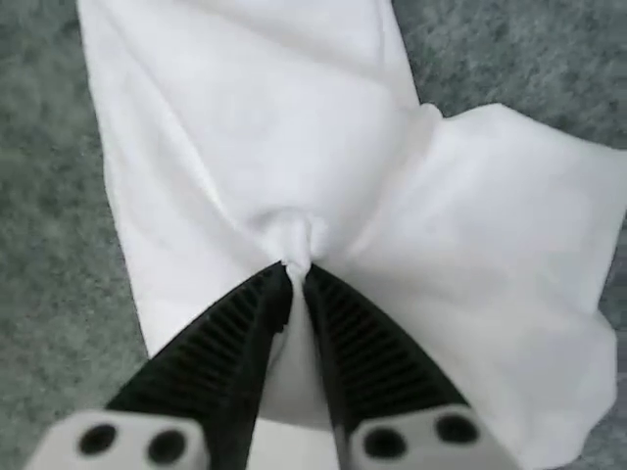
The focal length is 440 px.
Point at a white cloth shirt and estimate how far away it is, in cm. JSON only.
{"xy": [246, 128], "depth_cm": 12.7}
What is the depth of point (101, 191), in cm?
14.4
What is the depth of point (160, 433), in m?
0.074
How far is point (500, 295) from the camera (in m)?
0.142
